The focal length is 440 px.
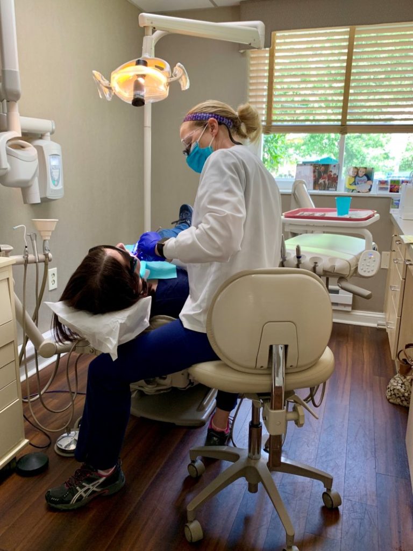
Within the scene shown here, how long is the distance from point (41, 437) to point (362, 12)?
300 cm

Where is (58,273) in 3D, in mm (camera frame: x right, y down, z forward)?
(-834, -11, 2469)

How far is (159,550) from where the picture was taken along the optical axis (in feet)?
3.93

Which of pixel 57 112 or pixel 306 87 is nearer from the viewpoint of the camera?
pixel 57 112

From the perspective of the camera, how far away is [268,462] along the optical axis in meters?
1.13

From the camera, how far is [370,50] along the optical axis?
2.82 meters

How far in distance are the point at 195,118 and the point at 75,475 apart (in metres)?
1.16

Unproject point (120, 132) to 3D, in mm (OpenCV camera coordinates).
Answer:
(-577, -955, 2922)

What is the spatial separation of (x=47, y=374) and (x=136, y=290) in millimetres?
1201

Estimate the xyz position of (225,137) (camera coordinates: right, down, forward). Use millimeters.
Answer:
(56, -418, 1323)

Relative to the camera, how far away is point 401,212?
2.53 meters

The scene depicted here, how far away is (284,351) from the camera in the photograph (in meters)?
1.08

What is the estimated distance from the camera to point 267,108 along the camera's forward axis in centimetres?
308

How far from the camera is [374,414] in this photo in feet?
6.37

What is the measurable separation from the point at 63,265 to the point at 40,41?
1.14m

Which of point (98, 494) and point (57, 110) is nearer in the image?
point (98, 494)

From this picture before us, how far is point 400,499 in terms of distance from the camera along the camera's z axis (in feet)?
4.66

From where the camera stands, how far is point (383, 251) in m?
3.00

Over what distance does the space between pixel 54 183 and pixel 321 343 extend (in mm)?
1638

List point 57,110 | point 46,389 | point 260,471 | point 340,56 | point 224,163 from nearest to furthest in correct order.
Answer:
point 224,163 < point 260,471 < point 46,389 < point 57,110 < point 340,56

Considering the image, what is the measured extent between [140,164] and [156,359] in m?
2.34

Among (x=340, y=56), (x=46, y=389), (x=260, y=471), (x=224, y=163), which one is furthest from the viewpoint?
(x=340, y=56)

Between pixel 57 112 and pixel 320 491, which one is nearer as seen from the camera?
pixel 320 491
